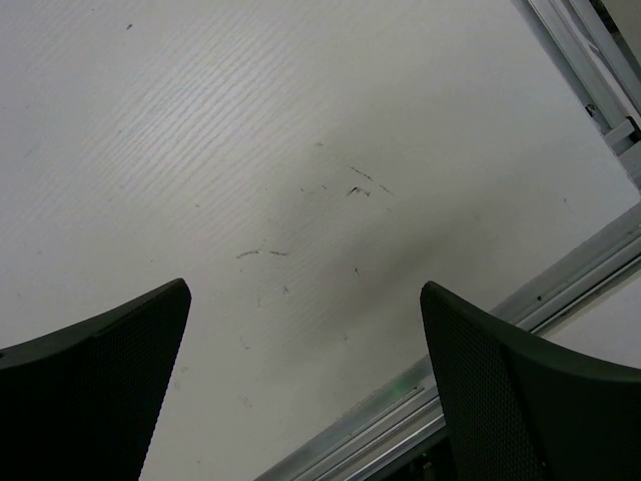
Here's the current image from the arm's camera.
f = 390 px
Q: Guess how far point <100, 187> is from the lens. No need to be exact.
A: 10 inches
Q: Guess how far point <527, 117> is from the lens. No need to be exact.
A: 10 inches
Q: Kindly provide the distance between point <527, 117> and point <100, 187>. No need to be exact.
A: 11 inches
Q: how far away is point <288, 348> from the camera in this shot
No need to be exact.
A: 11 inches
